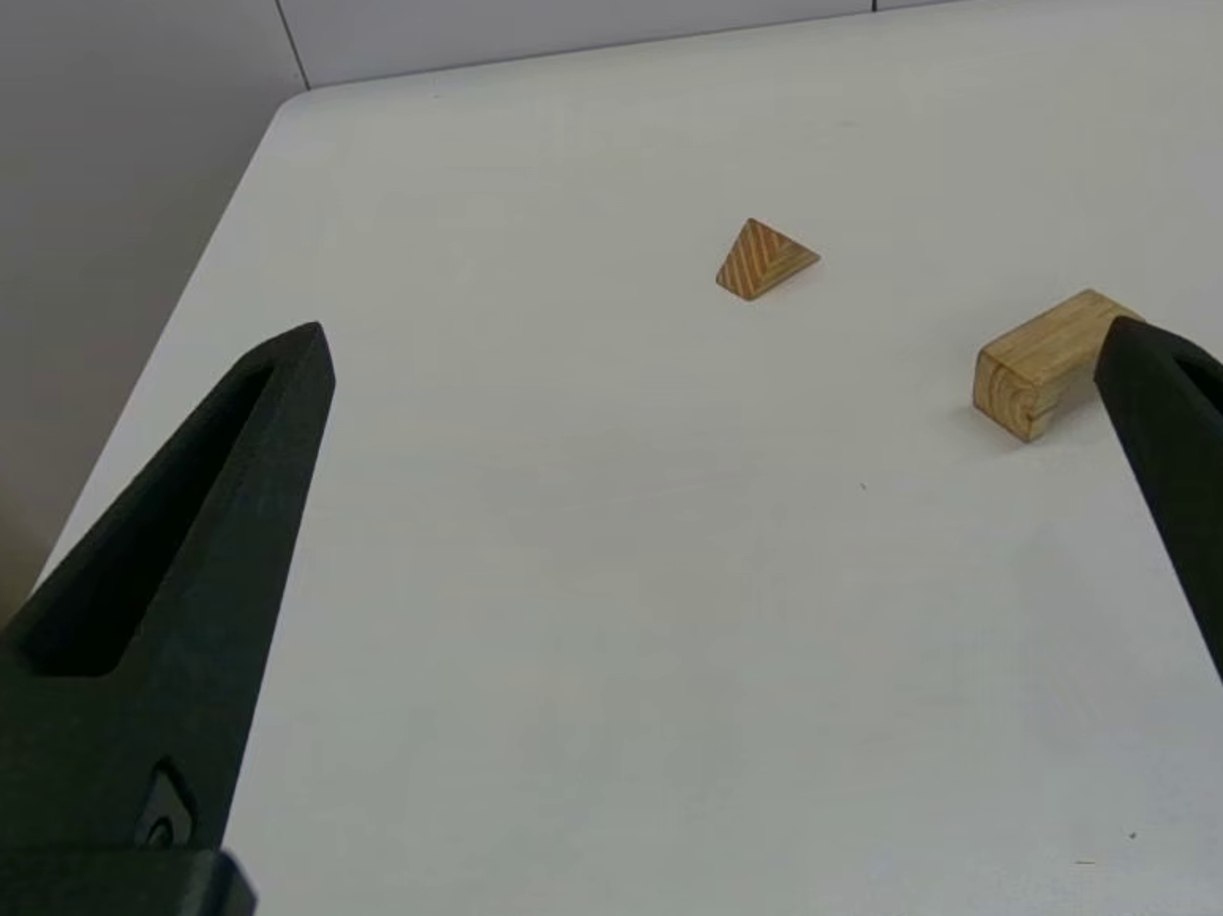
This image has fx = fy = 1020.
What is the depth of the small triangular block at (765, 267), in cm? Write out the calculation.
Actual size ≈ 3.6 cm
Edge pixels: (746, 300), (785, 235)
Size in the image = √((785 − 746)² + (300 − 235)²) = 76 px
Depth = focal length × actual size ÷ size in the image = 1020 × 3.6 ÷ 76 = 48.3 cm
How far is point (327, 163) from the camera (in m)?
0.62
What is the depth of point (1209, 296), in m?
0.44
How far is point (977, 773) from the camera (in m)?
0.29
